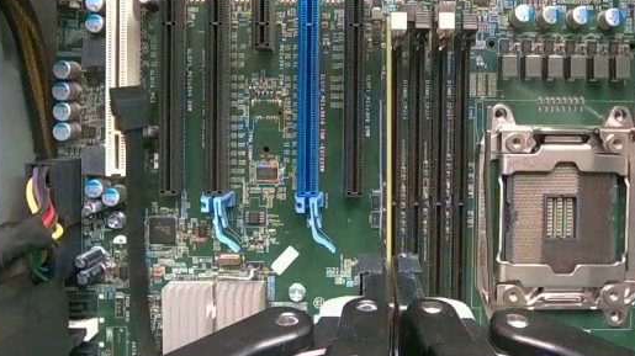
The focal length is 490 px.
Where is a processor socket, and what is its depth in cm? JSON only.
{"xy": [559, 227], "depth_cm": 22.2}
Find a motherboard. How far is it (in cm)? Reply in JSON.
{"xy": [287, 133], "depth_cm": 22.2}
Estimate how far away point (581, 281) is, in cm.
21.9
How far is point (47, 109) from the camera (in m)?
0.212
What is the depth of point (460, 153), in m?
0.221
